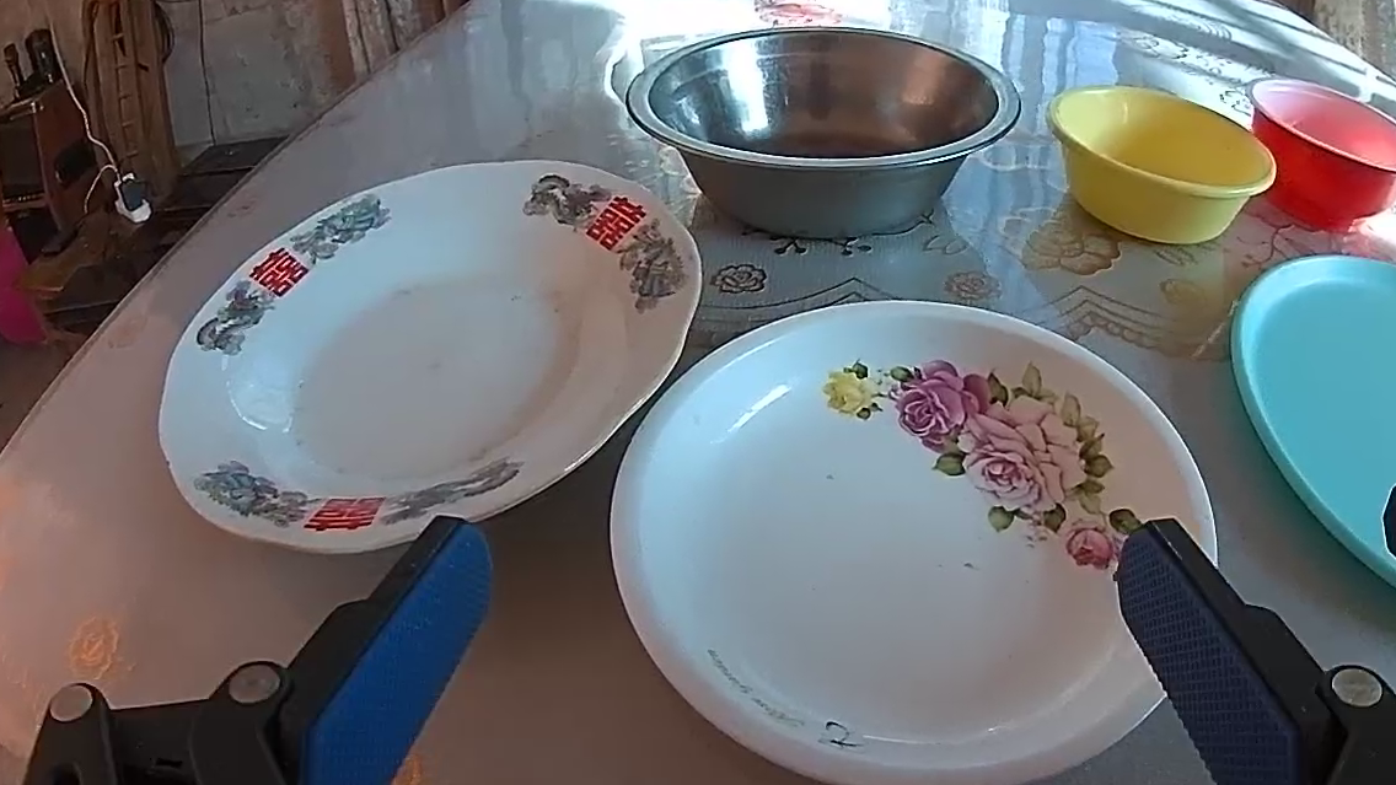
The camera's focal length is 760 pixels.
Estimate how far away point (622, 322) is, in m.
0.241
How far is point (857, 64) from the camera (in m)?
0.387
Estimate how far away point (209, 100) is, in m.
1.287
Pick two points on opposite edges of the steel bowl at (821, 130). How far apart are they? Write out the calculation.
Real size ≈ 14.4 cm
Edge pixels: (647, 133), (1009, 133)
Size in pixels = 1009 − 647 = 362 px
